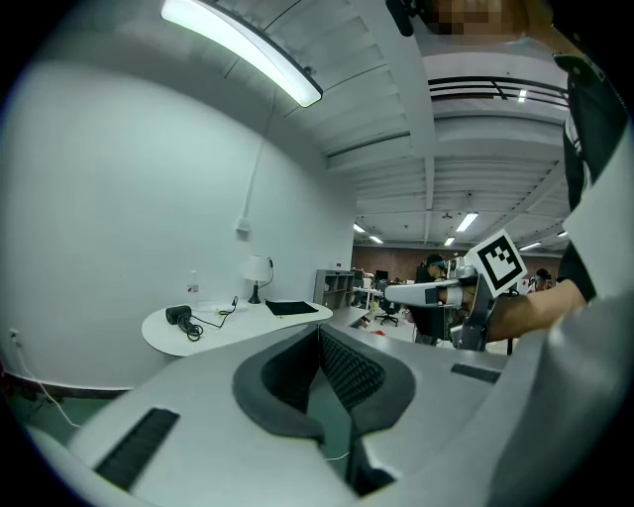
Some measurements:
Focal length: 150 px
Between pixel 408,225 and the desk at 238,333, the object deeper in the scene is pixel 408,225.
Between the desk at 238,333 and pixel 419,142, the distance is 2.0 m.
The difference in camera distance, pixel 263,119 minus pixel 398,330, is -2.0 m.
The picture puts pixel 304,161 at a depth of 1.5 m.
